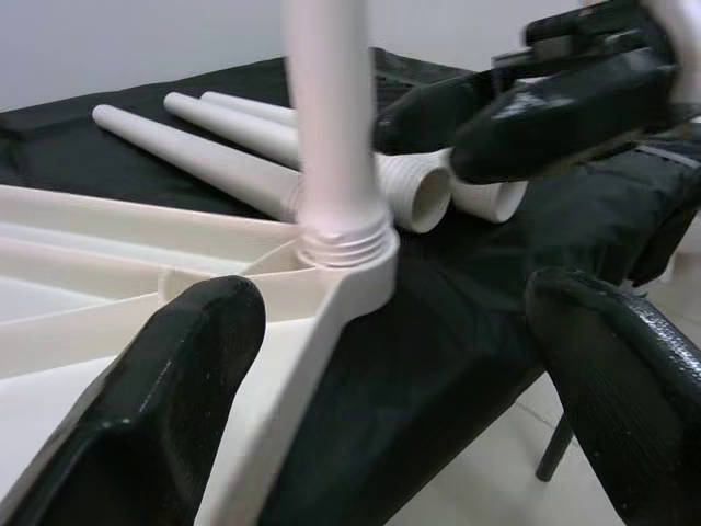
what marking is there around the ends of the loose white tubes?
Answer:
ridged screw threads
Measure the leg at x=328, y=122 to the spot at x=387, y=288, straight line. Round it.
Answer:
4 inches
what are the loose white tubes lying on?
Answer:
they're lying on a table covered with a black sheet.
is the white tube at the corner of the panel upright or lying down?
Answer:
it's standing upright.
